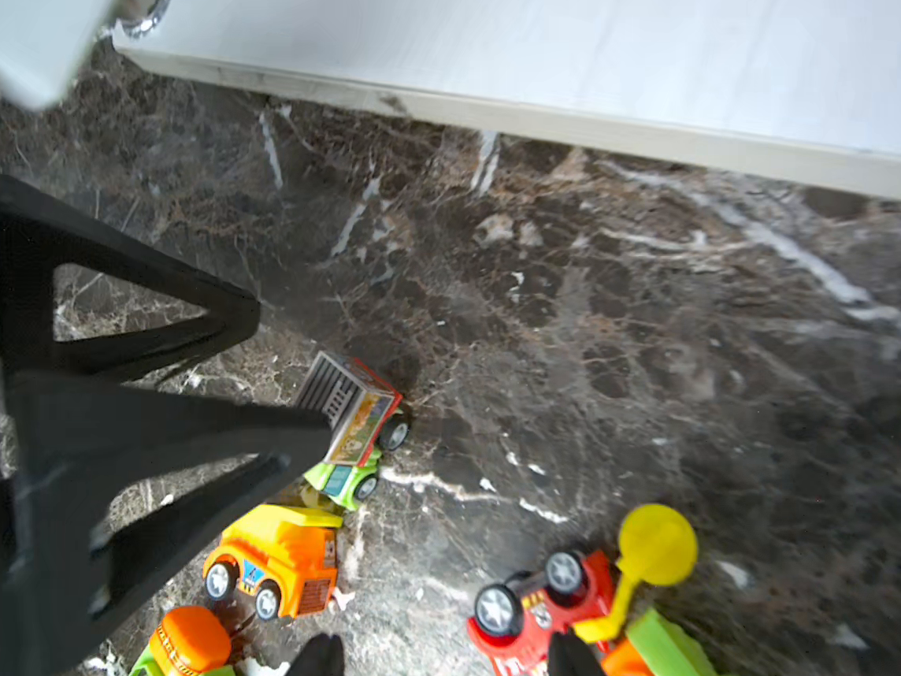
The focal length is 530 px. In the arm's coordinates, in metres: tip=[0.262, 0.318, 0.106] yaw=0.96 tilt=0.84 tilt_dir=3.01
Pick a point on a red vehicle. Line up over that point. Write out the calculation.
Red vehicle: pixel (530, 608)
Going straight down, the gripper lands at: (545, 598)
Error right in the picture ≈ -0.005 m
Error up in the picture ≈ -0.003 m
Picture right, in the arm's axes = (cos(yaw), sin(yaw)) = (cos(0.96), sin(0.96)) = (0.574, 0.819)
Picture up, in the arm's axes = (-sin(yaw), cos(yaw)) = (-0.819, 0.574)
Move = error right · picture right + error up · picture up = -0.005 · (0.574, 0.819) + (-0.003) · (-0.819, 0.574) = (0.000, -0.006) m
New position = tip + move = (0.262, 0.318) + (0.000, -0.006) = (0.262, 0.312) m
Distance to move = √(0.000² + (-0.006)²) = 0.006 m
Lined up before the move (within 0.02 m)? 0.006 < 0.02, so yes
